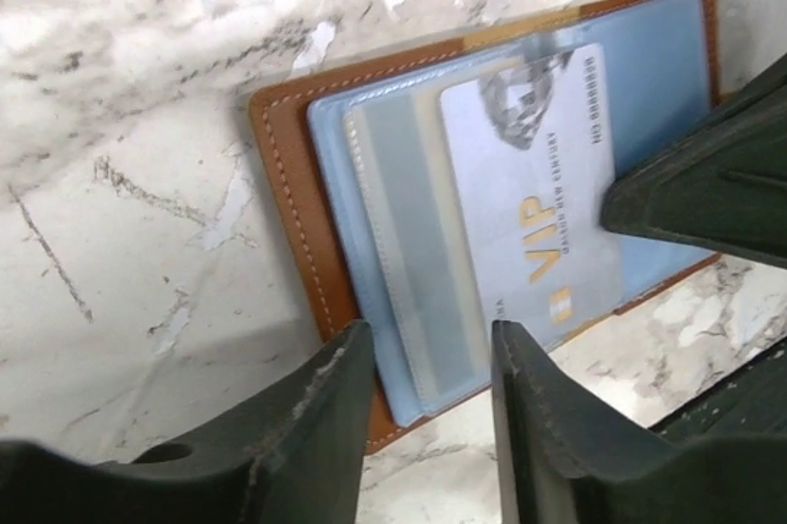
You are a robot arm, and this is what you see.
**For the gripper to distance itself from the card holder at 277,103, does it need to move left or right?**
Right.

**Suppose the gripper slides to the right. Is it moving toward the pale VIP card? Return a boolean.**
True

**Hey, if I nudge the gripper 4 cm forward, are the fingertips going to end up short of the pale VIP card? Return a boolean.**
True

